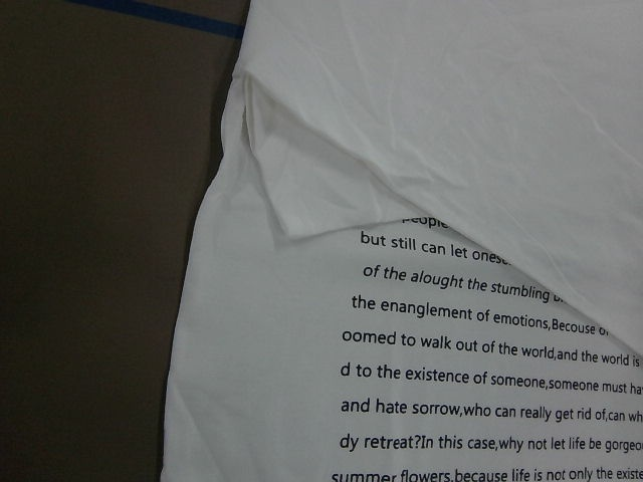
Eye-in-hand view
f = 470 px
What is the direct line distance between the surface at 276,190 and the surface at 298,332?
0.094 meters
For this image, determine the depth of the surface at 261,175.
0.305 meters
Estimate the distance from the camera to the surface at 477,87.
0.371 meters
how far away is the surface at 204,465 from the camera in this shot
0.274 meters
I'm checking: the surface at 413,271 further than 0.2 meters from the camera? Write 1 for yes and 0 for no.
1
